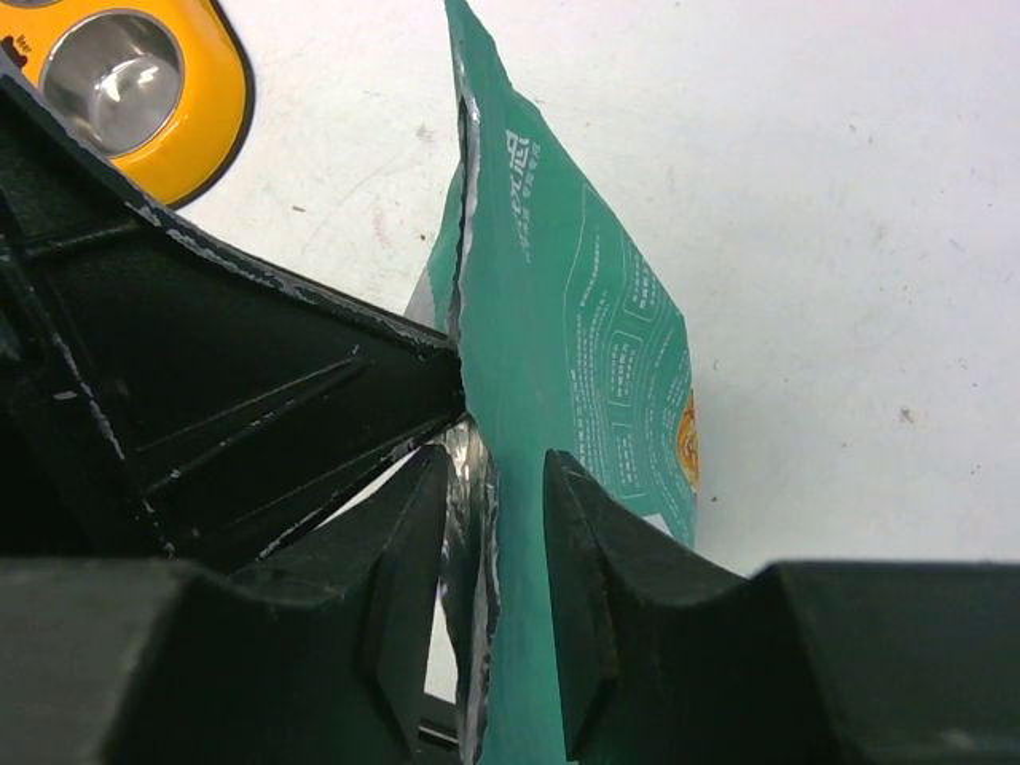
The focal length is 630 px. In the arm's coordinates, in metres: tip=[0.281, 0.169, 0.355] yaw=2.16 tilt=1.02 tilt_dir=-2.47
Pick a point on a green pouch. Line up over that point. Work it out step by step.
Green pouch: at (568, 330)
Going straight down, the gripper lands at: (494, 459)
Error right in the image ≈ 0.017 m
Error up in the image ≈ 0.039 m
Image right, in the arm's axes = (cos(yaw), sin(yaw)) = (cos(2.16), sin(2.16)) = (-0.556, 0.831)
Image up, in the arm's axes = (-sin(yaw), cos(yaw)) = (-0.831, -0.556)
Move = error right × image right + error up × image up = 0.017 × (-0.556, 0.831) + 0.039 × (-0.831, -0.556) = (-0.042, -0.008) m
Target = tip + move = (0.281, 0.169) + (-0.042, -0.008) = (0.239, 0.161) m
Distance to move = √((-0.042)² + (-0.008)²) = 0.043 m
Lined up already (within 0.02 m)? 0.043 ≥ 0.02, so no
